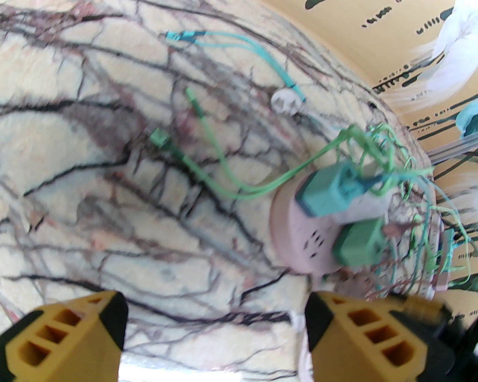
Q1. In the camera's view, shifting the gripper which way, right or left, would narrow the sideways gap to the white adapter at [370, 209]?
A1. right

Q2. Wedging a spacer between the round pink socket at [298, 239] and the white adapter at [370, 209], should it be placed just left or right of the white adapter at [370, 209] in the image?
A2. left

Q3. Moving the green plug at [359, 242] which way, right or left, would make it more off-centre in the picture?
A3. right

